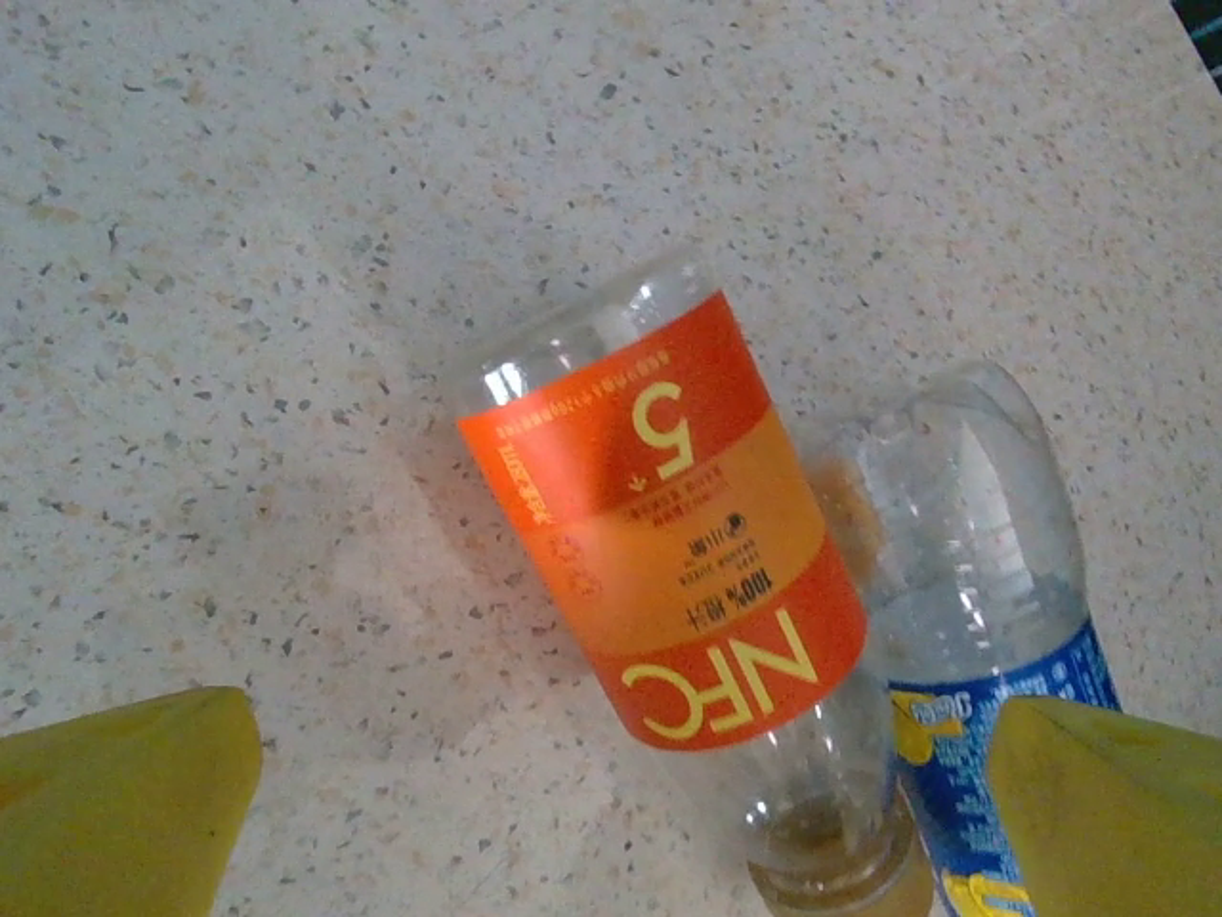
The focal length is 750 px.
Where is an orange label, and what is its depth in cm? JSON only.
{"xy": [646, 478], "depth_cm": 12.5}
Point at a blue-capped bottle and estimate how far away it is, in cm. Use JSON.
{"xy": [944, 497], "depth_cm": 16.2}
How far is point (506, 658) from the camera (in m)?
0.173
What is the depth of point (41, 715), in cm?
13.7
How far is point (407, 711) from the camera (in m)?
0.163
